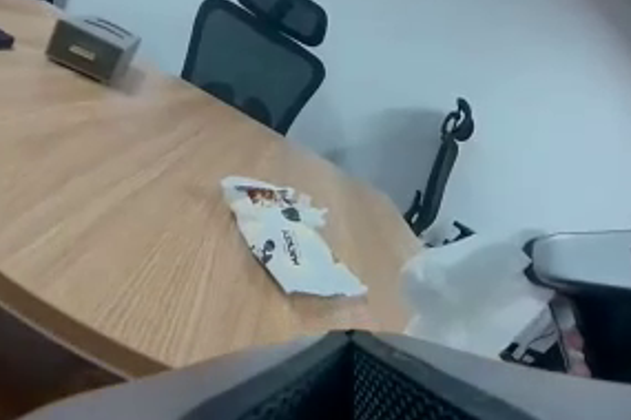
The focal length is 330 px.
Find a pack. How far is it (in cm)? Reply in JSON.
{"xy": [286, 235], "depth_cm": 31.0}
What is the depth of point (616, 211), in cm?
212.8
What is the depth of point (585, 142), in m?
1.946
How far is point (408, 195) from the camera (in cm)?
188.1
